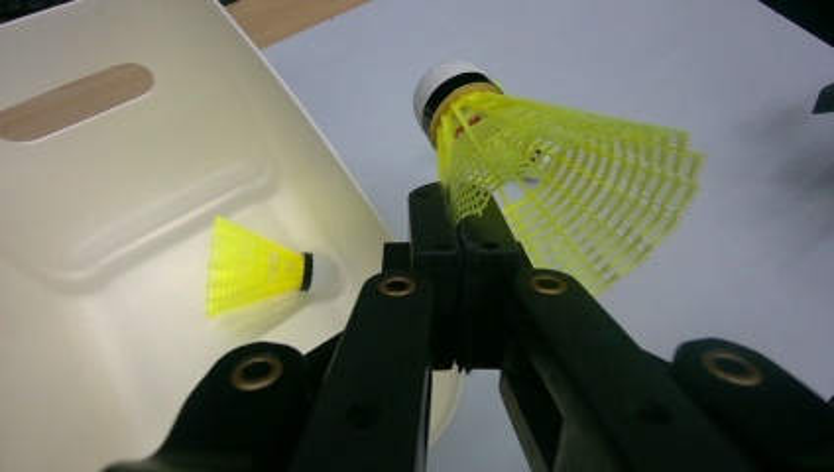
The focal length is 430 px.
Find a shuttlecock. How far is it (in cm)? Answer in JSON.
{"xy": [258, 270], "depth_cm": 26.8}
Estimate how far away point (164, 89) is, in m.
0.264
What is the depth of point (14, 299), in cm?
26.5
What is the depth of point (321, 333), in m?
0.290
